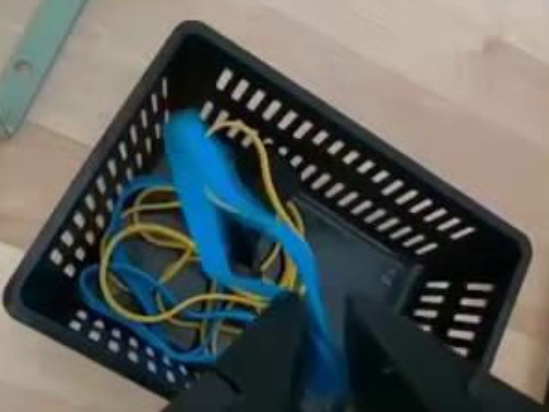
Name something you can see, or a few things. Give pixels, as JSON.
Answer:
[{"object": "blue band", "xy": [300, 259]}, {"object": "black mesh basket", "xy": [426, 257]}]

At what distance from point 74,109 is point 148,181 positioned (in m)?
0.044

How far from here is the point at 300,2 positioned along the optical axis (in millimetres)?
282

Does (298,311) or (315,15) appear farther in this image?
(315,15)

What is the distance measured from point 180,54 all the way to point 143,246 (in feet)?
0.251

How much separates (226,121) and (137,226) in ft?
0.175

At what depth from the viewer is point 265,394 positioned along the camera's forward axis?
2.64 inches

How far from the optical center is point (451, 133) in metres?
0.294

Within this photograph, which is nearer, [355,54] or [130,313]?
[130,313]

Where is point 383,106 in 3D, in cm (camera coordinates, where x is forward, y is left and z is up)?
(28.5, -5.2, 4.7)

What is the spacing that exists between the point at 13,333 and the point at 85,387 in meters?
0.033

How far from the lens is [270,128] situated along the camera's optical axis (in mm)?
231

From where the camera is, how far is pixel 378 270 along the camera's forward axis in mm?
263

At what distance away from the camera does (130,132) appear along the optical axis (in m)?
0.200

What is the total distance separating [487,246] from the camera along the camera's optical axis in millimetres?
236

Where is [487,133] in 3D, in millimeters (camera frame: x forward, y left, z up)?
(301, -106, 36)

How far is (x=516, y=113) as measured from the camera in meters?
0.308

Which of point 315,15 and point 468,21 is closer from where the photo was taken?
point 315,15
